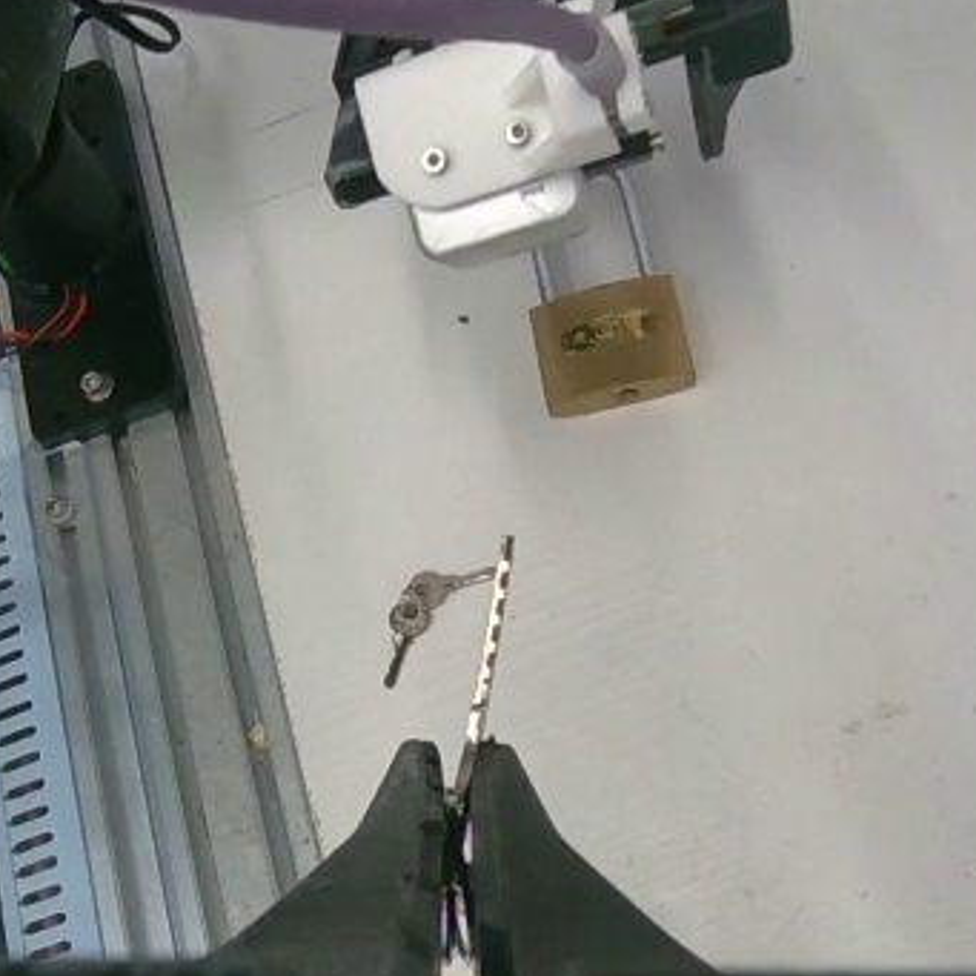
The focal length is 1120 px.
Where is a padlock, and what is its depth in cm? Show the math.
Location: (613, 342)
Edge pixels: (534, 309), (670, 278)
Span in the image = sqrt((670 - 534)^2 + (309 - 278)^2) = 139 px
Real span: about 5.3 cm
Depth = focal length * real span / span in the image = 1120 * 5.3 / 139 = 42.7 cm
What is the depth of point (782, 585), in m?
0.395
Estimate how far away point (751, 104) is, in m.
0.457
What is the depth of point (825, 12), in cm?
46.3
